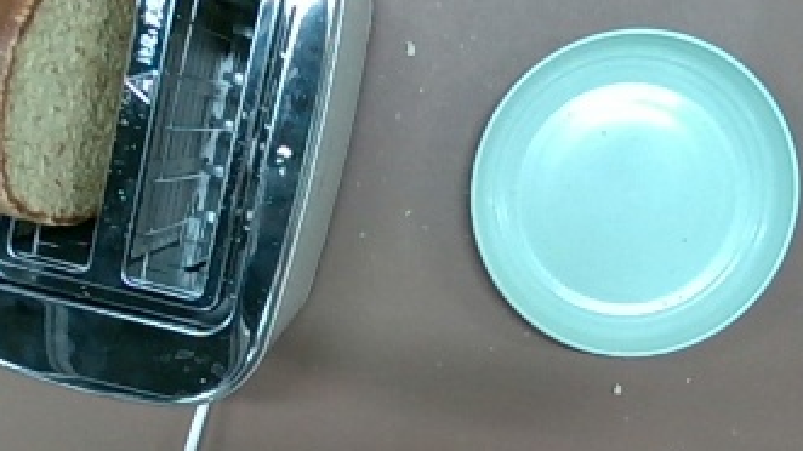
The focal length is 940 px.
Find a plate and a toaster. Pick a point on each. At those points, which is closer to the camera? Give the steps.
Plate: at (634, 202), depth ~ 58.7 cm
Toaster: at (158, 299), depth ~ 42.0 cm
Compare the depths: 42.0 < 58.7
Answer: toaster
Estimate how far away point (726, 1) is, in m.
0.573
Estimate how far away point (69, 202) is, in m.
0.418
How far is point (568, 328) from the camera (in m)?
0.591
